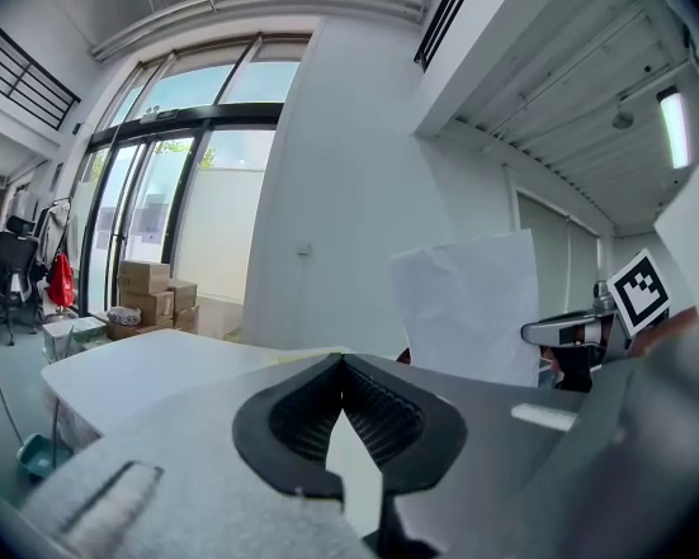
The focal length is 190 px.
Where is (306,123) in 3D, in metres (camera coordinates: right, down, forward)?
(-0.341, -1.277, 1.253)

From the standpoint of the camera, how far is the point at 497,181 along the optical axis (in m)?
1.526

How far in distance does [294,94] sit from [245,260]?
62.50 inches

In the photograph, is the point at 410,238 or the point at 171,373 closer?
the point at 171,373

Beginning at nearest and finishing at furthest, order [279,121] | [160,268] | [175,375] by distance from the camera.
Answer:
[175,375]
[160,268]
[279,121]

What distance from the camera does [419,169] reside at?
1.390 meters

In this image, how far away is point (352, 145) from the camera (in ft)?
4.291

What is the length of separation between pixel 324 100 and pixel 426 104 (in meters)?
0.883

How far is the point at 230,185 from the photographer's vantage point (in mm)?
1485

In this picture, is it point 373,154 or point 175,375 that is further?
point 373,154

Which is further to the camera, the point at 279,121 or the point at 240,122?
the point at 240,122

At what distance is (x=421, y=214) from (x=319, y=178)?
831mm

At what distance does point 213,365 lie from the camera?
50.2 cm

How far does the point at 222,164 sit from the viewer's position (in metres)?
1.471

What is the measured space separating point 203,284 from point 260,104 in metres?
1.912

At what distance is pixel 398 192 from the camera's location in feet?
4.470

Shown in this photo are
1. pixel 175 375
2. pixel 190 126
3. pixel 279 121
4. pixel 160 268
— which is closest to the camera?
pixel 175 375

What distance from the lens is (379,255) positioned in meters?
1.343

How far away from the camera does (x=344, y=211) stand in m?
1.304

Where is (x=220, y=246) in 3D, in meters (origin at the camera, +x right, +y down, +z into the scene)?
(-1.156, -0.281, 1.483)

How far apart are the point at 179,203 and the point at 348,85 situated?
198.5 cm

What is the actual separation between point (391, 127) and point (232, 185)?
1.547m

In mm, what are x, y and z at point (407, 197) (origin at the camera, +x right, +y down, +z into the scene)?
(458, -632, 1373)
